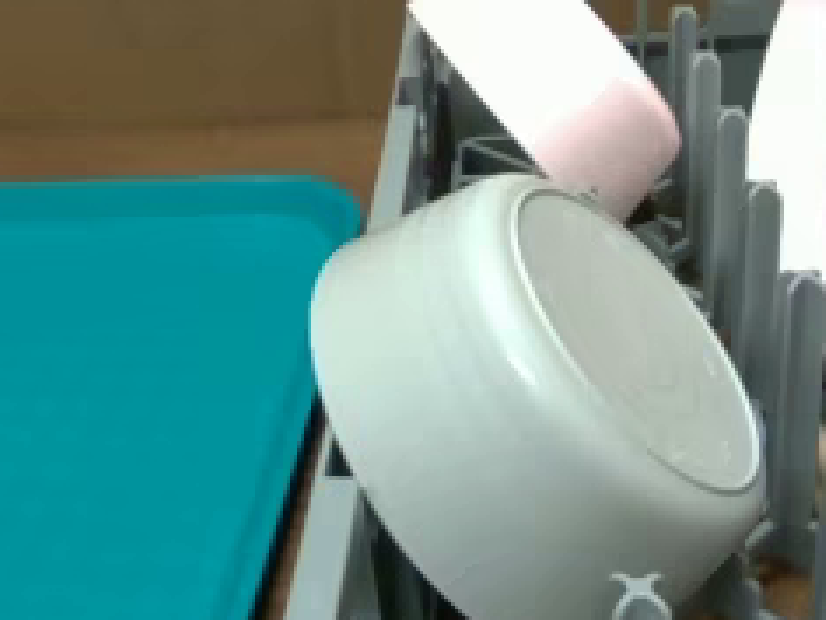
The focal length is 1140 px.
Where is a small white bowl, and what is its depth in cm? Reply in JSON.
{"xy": [540, 415], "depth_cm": 22.2}
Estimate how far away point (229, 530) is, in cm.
36.0
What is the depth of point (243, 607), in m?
0.319
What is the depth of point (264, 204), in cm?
55.2
